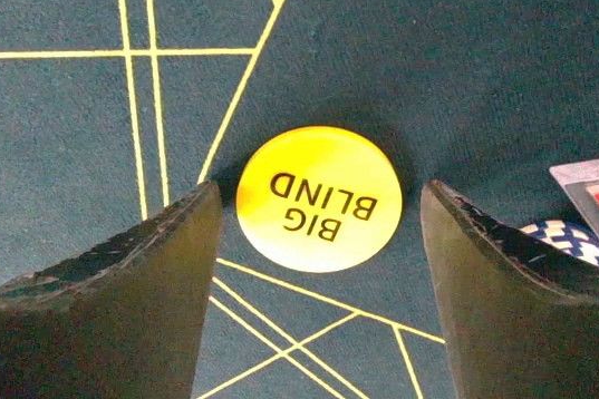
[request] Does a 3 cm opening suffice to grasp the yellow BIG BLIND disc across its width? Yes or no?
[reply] No.
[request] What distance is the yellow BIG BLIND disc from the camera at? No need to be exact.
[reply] ~15 cm.
